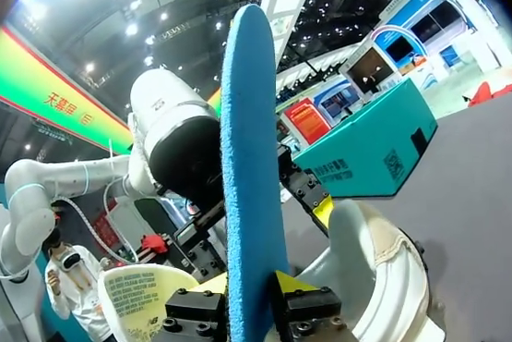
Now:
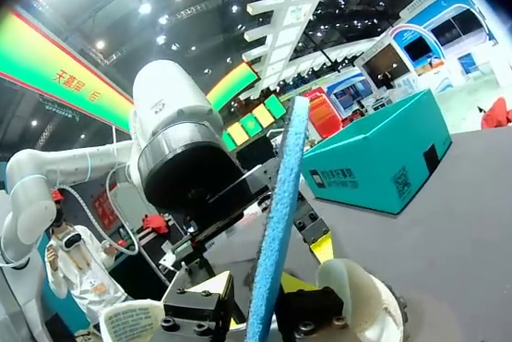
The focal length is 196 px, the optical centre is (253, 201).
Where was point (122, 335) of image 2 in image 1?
[123, 305]
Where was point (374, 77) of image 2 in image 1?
[359, 82]
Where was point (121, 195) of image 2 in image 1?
[118, 217]
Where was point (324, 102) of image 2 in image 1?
[312, 112]
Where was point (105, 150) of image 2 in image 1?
[102, 163]
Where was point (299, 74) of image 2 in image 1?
[285, 87]
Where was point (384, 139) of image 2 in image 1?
[370, 124]
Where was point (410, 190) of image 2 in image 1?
[403, 172]
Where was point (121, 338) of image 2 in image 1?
[122, 309]
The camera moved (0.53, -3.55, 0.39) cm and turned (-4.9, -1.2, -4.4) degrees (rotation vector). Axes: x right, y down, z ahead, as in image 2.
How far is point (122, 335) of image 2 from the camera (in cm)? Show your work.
Same point in image 1: (123, 305)
Lens distortion: too large to triangulate
Depth by eye ≈ 7.6 cm
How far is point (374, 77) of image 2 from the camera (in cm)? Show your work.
Same point in image 1: (359, 82)
Lens distortion: too large to triangulate
Depth by eye ≈ 466.6 cm
